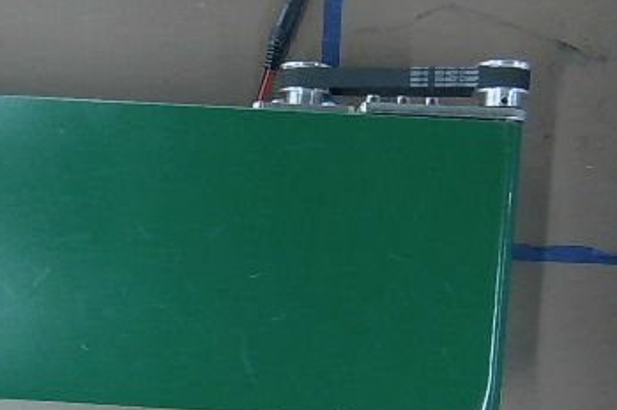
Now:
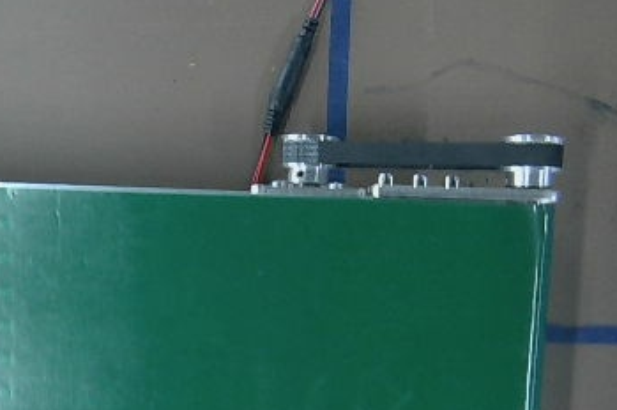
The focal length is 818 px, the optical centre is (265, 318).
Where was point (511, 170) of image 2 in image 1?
[484, 92]
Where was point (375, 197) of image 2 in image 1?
[363, 112]
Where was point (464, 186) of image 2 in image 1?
[442, 105]
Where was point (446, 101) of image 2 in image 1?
[429, 39]
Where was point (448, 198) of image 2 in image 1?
[427, 115]
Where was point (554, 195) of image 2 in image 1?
[521, 114]
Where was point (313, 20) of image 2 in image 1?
out of view
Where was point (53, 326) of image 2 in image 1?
[76, 223]
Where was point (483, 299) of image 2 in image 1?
[457, 205]
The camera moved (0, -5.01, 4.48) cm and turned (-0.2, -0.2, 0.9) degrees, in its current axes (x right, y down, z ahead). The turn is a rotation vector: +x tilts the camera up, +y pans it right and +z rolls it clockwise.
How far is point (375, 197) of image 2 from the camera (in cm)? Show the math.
Match in image 1: (363, 112)
Lens distortion: small
With the camera's turn undone = (363, 112) rotated by (0.2, 0.2, -0.9) degrees = (363, 107)
Shift in y = 107 - 197 = -90 px
Pixels from centre = 107 - 318 = -211 px
Depth = (focal length · move down - pixels from centre · move ahead) / shift = (818 · (-5.01) - (-211) · 4.48) / (-90) = (-4098.18 - (-945.28)) / (-90) = -3152.9 / (-90) = 35.0 cm
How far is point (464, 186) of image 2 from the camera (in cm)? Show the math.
Match in image 1: (442, 105)
Lens distortion: small
With the camera's turn undone = (442, 105) rotated by (0.2, 0.2, -0.9) degrees = (442, 99)
Shift in y = 99 - 186 = -87 px
Pixels from centre = 99 - 318 = -219 px
Depth = (focal length · move down - pixels from centre · move ahead) / shift = (818 · (-5.01) - (-219) · 4.48) / (-87) = (-4098.18 - (-981.12)) / (-87) = -3117.06 / (-87) = 35.8 cm
